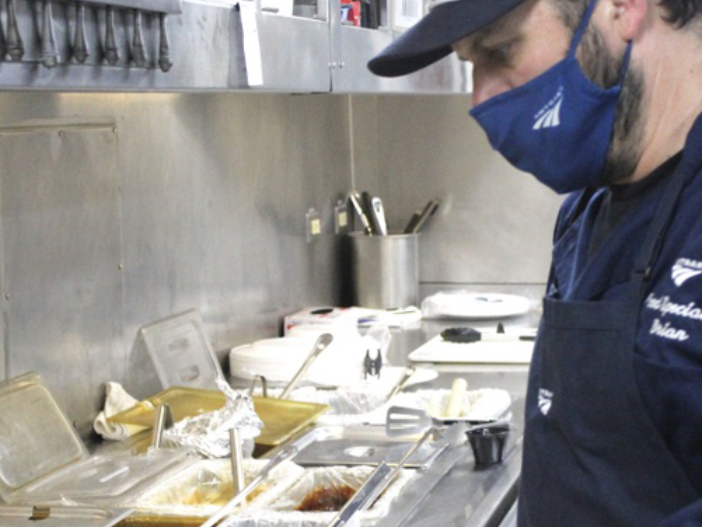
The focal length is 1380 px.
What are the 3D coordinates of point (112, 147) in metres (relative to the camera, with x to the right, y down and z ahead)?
(-0.49, -0.24, 2.94)

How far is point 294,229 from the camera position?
4053mm

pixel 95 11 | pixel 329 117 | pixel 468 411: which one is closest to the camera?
pixel 95 11

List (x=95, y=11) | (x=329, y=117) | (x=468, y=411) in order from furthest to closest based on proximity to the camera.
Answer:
(x=329, y=117)
(x=468, y=411)
(x=95, y=11)

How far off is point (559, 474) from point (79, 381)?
1665 mm

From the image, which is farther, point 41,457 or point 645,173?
point 41,457

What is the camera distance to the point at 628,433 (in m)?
1.23

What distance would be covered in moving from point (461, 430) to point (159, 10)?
1.33 meters

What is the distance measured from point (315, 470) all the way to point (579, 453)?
131 centimetres

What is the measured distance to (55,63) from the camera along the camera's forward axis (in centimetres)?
162

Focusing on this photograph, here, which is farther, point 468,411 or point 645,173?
point 468,411

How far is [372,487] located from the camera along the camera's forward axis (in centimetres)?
238

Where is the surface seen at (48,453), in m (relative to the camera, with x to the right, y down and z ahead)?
(-0.54, 0.34, 2.49)

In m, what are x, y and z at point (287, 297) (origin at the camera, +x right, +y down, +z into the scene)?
(-0.18, 0.10, 4.00)

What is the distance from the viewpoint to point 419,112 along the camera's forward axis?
4787 millimetres

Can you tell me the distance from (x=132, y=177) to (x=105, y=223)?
0.17 metres

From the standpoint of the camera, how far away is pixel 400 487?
8.02 feet

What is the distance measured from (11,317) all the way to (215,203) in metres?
0.98

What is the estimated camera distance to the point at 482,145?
4.75m

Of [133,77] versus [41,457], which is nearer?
[133,77]

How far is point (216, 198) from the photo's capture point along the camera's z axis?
3.46m

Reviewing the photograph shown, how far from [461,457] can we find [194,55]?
106 centimetres

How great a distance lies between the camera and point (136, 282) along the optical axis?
120 inches
